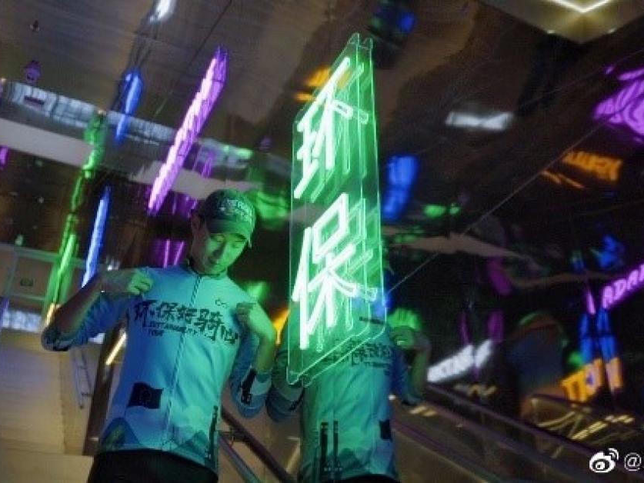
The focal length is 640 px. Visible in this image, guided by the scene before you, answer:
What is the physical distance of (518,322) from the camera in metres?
7.05

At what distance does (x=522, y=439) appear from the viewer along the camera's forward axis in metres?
5.25

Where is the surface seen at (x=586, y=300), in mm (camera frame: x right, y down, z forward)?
(2781, 618, 6679)

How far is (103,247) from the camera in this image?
1205 cm

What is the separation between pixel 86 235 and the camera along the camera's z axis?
13043 millimetres

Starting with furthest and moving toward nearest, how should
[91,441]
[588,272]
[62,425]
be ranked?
[588,272] > [62,425] > [91,441]

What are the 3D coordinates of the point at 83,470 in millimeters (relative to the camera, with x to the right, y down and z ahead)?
(-1428, 1371, 3831)

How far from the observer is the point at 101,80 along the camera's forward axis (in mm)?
6152

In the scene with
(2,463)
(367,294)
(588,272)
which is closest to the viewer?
(367,294)

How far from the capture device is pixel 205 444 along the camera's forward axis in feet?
6.67

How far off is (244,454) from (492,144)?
3.49 meters

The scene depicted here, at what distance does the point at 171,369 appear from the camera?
2117 mm

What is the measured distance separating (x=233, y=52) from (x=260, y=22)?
0.47 m

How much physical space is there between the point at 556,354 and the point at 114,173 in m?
6.15

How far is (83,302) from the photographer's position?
2137 millimetres

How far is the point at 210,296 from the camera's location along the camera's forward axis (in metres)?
2.34

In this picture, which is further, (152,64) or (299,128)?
(152,64)

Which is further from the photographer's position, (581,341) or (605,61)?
(581,341)

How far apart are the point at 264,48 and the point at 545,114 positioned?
8.13 feet

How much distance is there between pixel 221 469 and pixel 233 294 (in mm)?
2255

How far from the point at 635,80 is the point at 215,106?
12.3 feet

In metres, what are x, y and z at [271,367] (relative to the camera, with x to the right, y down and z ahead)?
(-0.19, 0.46, 2.34)

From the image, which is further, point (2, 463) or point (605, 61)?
point (605, 61)
